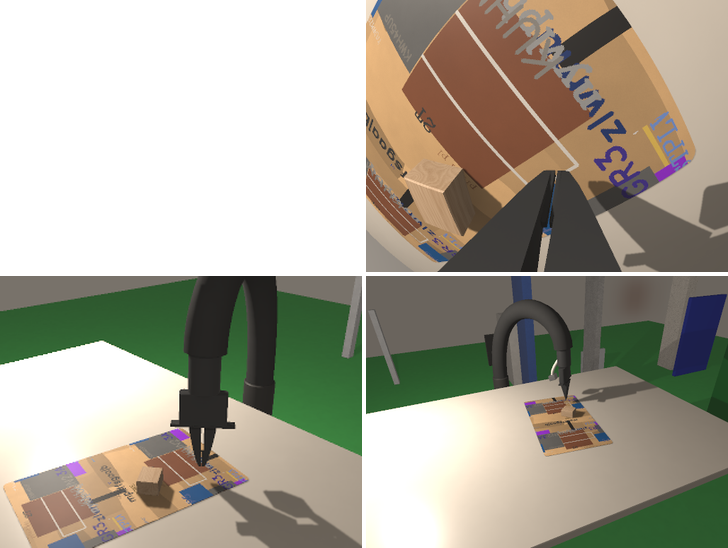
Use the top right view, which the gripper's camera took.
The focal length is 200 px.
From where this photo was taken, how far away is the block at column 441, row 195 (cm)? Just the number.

11.9

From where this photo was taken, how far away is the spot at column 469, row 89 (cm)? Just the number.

11.4

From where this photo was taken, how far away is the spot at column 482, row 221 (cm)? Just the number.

17.0

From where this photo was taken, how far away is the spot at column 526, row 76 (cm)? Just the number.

10.5

